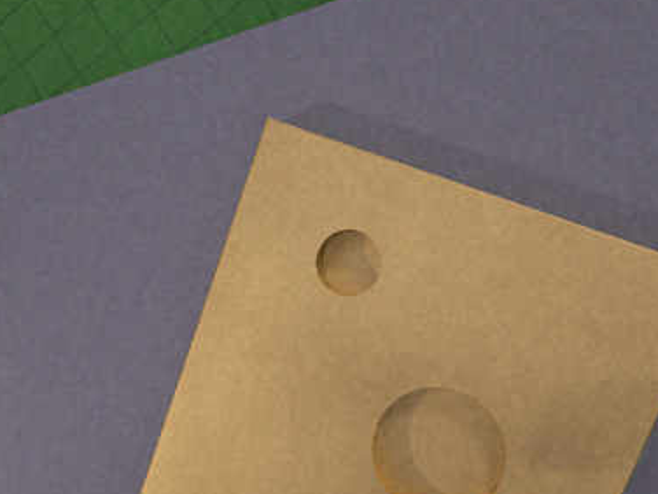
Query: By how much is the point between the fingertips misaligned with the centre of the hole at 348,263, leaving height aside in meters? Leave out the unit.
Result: 0.062
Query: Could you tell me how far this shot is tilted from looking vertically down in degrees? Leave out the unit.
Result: 13
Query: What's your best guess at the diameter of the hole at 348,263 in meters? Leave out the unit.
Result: 0.015
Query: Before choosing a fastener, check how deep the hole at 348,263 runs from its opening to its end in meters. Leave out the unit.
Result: 0.007
